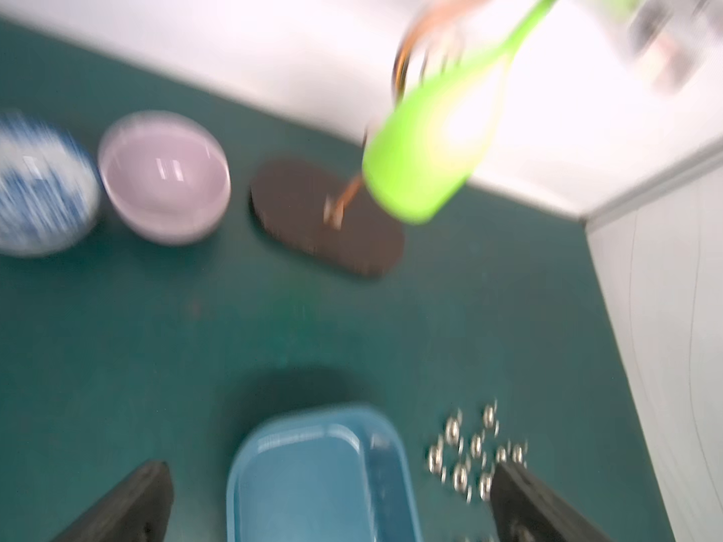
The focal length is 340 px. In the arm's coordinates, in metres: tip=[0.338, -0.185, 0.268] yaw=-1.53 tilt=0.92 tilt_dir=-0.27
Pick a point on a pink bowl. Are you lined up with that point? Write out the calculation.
Pink bowl: pixel (162, 161)
Going straight down, the gripper lands at: (231, 453)
Gap right in the image ≈ -0.103 m
Gap up in the image ≈ 0.262 m
Image right, in the arm's axes = (cos(yaw), sin(yaw)) = (cos(-1.53), sin(-1.53)) = (0.041, -0.999)
Image up, in the arm's axes = (-sin(yaw), cos(yaw)) = (0.999, 0.041)
Move = gap right × image right + gap up × image up = -0.103 × (0.041, -0.999) + 0.262 × (0.999, 0.041) = (0.258, 0.114) m
Target = tip + move = (0.338, -0.185) + (0.258, 0.114) = (0.596, -0.071) m
Length of the move = √(0.258² + 0.114²) = 0.282 m
Lined up (within 0.02 m)? 0.282 ≥ 0.02, so no
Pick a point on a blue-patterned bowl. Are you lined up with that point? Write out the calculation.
Blue-patterned bowl: pixel (11, 180)
Going straight down, the gripper lands at: (231, 453)
Gap right in the image ≈ -0.222 m
Gap up in the image ≈ 0.217 m
Image right, in the arm's axes = (cos(yaw), sin(yaw)) = (cos(-1.53), sin(-1.53)) = (0.041, -0.999)
Image up, in the arm's axes = (-sin(yaw), cos(yaw)) = (0.999, 0.041)
Move = gap right × image right + gap up × image up = -0.222 × (0.041, -0.999) + 0.217 × (0.999, 0.041) = (0.208, 0.231) m
Target = tip + move = (0.338, -0.185) + (0.208, 0.231) = (0.546, 0.046) m
Length of the move = √(0.208² + 0.231²) = 0.311 m
Lined up (within 0.02 m)? 0.311 ≥ 0.02, so no
